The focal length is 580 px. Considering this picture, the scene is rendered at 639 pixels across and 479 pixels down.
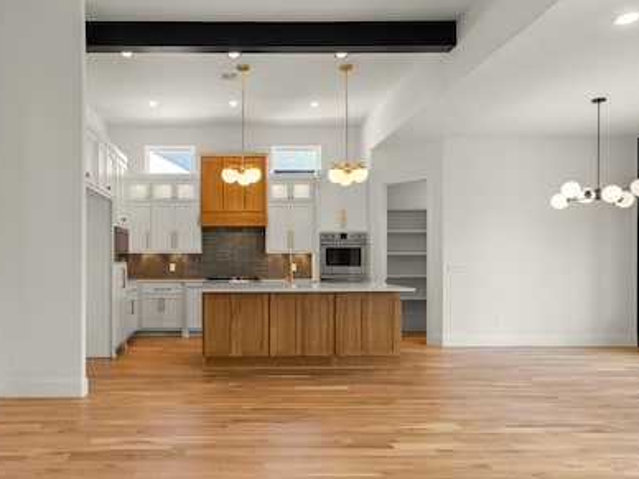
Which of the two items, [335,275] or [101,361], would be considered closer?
[101,361]

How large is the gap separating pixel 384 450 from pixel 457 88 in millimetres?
3688

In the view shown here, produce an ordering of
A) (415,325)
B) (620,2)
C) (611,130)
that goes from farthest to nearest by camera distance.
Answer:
(415,325)
(611,130)
(620,2)

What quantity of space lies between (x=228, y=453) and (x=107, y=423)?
3.44ft

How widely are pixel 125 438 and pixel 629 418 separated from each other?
3.53 meters

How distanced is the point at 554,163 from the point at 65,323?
673cm

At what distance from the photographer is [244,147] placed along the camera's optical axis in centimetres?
938

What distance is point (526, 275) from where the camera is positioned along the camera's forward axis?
830 cm

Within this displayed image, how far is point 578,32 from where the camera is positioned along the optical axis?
4503 millimetres

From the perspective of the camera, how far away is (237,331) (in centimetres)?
607

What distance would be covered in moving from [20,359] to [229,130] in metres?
5.67

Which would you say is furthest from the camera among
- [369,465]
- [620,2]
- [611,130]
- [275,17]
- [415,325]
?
[415,325]

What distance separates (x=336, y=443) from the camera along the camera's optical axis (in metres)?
3.52

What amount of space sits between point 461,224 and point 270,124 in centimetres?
334

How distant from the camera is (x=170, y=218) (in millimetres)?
8949

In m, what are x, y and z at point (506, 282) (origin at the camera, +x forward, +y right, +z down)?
(8.25, 2.49, 0.59)

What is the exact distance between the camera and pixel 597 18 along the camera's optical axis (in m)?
4.26

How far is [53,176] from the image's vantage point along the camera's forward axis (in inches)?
178

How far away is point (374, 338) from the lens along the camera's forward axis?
20.6 feet

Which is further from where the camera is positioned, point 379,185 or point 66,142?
point 379,185

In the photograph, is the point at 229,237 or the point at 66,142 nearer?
the point at 66,142

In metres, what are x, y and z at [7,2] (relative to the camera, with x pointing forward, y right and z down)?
(4.51, -2.56, -1.95)

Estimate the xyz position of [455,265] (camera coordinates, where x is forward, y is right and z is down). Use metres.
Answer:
(8.14, 1.80, 0.36)
